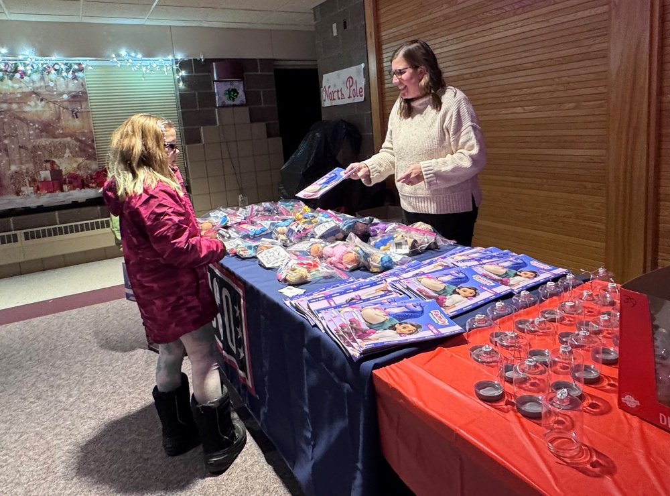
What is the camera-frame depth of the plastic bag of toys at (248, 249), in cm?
216.2
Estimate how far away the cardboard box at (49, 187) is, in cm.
519.9
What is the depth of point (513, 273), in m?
1.566
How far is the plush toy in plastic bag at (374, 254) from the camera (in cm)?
180.2
